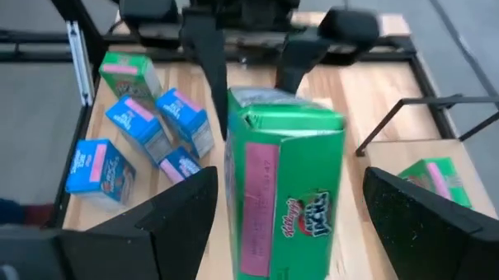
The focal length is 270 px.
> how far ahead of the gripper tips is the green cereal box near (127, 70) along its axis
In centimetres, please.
Looks like 34.8 cm.
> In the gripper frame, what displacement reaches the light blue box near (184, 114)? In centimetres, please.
It's 13.6 cm to the left, 5.9 cm down and 29.0 cm forward in the gripper's frame.
